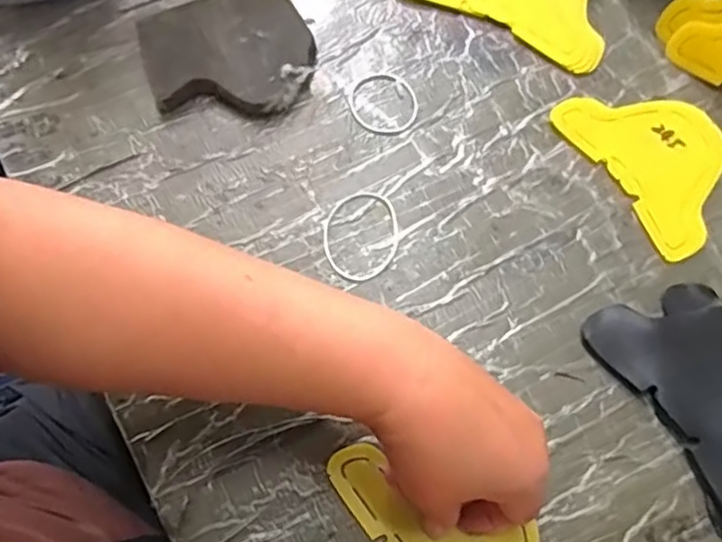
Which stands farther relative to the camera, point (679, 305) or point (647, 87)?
point (647, 87)

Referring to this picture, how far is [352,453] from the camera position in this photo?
368 mm

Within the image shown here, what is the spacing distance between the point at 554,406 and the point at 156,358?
0.23m

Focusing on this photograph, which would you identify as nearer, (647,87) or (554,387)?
(554,387)

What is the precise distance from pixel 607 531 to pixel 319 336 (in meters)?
0.21

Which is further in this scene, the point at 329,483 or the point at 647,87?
the point at 647,87

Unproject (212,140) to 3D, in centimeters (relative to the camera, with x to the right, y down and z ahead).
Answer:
(-9.7, -8.4, 43.7)

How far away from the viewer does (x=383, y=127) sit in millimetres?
440

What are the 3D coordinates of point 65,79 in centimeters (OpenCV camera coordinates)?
(-19.7, -12.6, 44.8)

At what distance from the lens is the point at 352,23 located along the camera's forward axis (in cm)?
46.8

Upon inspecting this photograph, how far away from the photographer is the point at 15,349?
0.896ft

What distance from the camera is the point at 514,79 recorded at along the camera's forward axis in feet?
1.49

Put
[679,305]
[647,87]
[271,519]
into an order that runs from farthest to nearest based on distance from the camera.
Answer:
[647,87] > [679,305] > [271,519]

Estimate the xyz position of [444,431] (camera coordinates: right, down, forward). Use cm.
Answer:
(3.7, 7.2, 28.2)

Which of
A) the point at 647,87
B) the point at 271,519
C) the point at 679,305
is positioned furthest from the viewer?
the point at 647,87

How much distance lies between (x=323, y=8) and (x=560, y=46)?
16.6cm

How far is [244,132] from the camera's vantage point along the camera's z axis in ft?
1.44

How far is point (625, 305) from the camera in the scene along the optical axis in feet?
1.30

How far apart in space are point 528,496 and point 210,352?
6.53 inches

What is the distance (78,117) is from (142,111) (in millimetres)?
42

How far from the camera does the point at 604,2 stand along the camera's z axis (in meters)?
0.48

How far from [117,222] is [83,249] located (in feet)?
0.07

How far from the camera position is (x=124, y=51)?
0.46m
